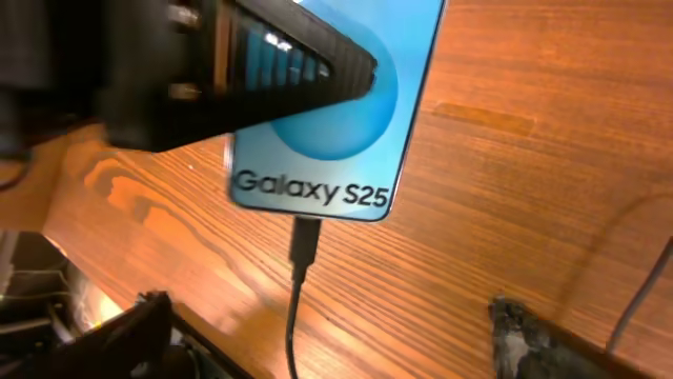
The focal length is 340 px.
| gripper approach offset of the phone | 6.0 centimetres |
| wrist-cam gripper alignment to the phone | left: 0.7 centimetres, up: 2.3 centimetres |
